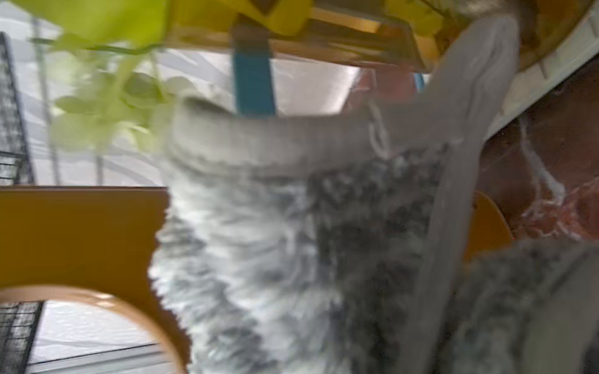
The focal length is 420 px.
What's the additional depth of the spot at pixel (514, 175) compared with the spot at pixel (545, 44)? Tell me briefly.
44 millimetres more distance.
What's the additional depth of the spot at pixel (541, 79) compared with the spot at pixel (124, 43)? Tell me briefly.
28 millimetres more distance.
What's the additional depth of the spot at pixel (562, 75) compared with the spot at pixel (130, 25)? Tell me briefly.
29 millimetres more distance.
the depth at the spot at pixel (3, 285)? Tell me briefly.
I'd say 161 millimetres.
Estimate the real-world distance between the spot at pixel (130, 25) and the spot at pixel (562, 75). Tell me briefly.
184 millimetres
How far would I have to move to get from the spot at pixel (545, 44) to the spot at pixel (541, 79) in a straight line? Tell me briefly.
My estimate is 17 millimetres.
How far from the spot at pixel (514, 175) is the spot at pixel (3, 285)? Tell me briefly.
About 229 millimetres, straight-line.
